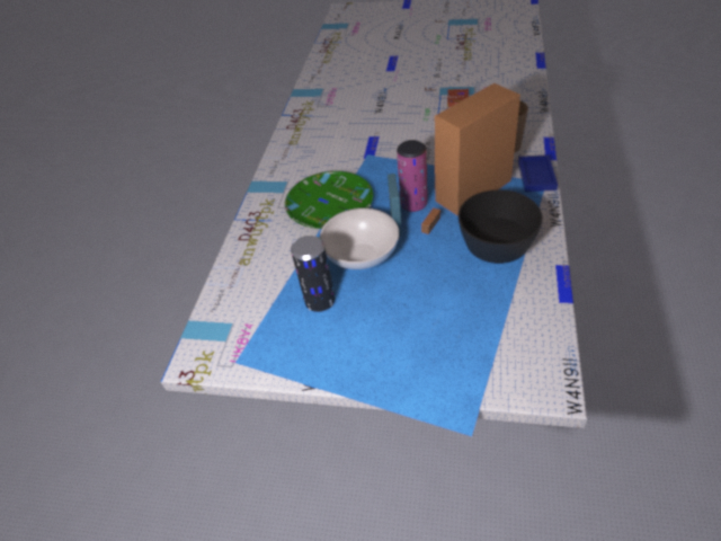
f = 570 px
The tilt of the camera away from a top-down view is 44 deg.
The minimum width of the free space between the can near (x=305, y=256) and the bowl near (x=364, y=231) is 0.030 meters.
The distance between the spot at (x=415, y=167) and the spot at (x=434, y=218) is 0.101 meters.
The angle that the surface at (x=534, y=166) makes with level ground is 2 deg.
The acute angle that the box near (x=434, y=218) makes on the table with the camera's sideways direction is 59 deg.
